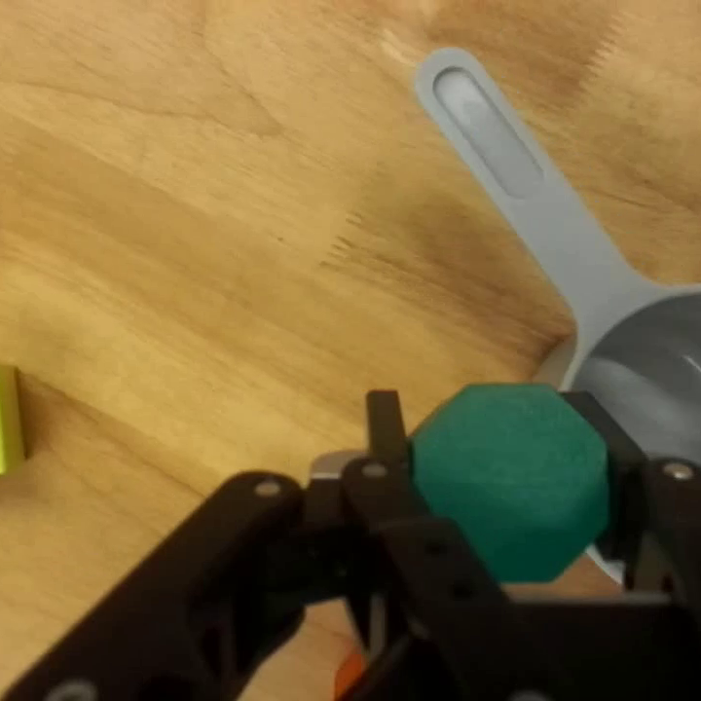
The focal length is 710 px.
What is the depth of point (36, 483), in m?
0.24
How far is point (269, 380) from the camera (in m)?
0.24
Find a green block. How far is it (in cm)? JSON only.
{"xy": [507, 449], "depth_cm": 13.5}
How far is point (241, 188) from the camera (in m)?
0.24
